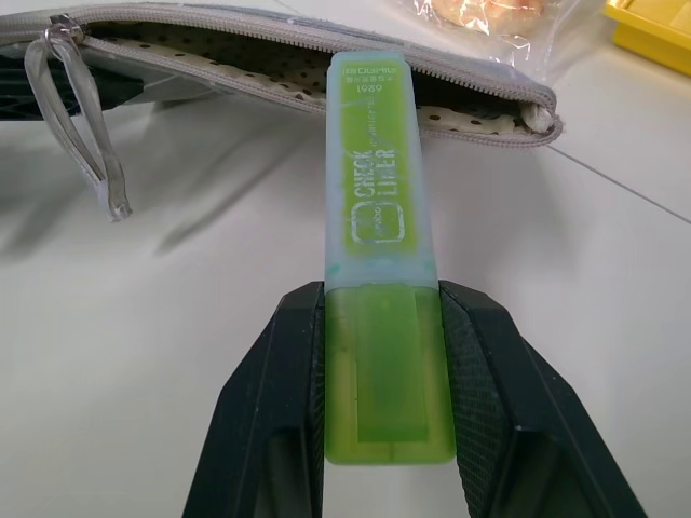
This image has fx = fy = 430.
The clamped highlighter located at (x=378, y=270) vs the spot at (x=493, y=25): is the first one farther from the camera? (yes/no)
No.
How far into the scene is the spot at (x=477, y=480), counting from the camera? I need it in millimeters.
Roughly 66 millimeters.
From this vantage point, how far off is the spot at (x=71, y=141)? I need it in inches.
Roughly 6.3 inches.
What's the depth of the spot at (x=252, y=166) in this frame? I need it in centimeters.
Roughly 22.8 centimeters.
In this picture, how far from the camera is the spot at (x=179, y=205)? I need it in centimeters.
Roughly 21.1 centimeters.
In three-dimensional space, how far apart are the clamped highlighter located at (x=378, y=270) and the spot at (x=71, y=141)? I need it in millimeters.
Roughly 141 millimeters.
